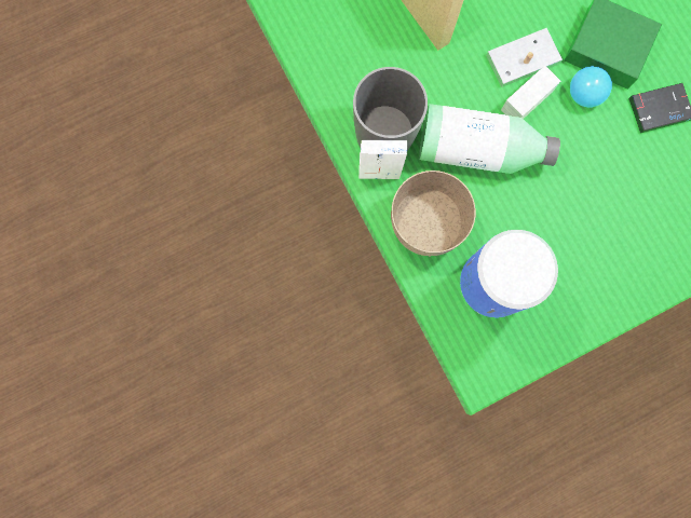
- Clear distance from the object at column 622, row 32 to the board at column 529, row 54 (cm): 0.6
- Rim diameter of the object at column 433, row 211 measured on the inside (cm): 8.2
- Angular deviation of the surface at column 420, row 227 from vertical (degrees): 90
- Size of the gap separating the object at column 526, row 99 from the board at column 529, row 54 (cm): 0.4
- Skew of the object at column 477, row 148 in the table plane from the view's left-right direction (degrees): 9
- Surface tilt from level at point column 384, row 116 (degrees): 0
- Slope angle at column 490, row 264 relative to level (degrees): 0
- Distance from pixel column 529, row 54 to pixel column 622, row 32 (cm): 10.4
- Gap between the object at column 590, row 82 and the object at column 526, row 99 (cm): 1.4
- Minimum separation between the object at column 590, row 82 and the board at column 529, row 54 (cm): 2.4
